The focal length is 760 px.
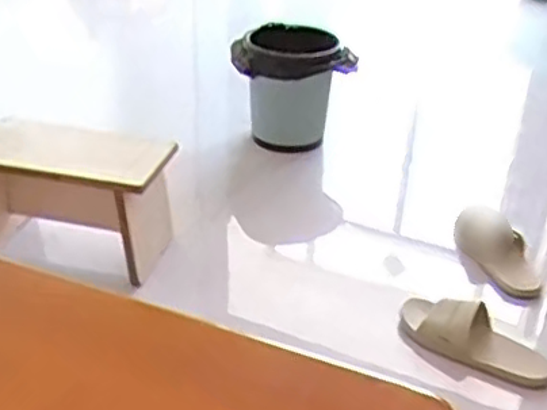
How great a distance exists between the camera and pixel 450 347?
4.057ft

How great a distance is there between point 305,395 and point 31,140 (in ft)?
3.170

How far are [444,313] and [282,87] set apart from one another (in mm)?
645

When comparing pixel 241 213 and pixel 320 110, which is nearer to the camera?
pixel 320 110

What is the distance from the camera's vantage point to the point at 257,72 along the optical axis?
1.660 m

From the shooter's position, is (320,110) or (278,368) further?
(320,110)

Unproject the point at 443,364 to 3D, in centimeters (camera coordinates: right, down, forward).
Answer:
(27.9, 26.2, 124.7)

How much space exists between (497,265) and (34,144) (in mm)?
978

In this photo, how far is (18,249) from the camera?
5.147ft

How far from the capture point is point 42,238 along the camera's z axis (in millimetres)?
1550

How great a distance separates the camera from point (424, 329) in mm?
1246

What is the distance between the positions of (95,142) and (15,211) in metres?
0.217

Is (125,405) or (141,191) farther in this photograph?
(141,191)

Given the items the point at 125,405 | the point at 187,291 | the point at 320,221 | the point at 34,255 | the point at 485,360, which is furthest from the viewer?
the point at 320,221

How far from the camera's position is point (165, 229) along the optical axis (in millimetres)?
1364

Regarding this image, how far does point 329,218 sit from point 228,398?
140.9 cm

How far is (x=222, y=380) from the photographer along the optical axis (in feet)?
1.836

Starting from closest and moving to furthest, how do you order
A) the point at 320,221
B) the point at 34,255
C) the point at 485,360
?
the point at 485,360, the point at 34,255, the point at 320,221

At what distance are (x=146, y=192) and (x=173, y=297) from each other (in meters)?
0.251

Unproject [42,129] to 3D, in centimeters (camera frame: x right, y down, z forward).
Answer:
(-41.2, -13.5, 135.9)

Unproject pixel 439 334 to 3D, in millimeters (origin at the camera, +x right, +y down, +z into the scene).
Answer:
(271, 213, 1244)

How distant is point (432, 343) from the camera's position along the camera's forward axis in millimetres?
1243

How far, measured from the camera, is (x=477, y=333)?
1.230 metres
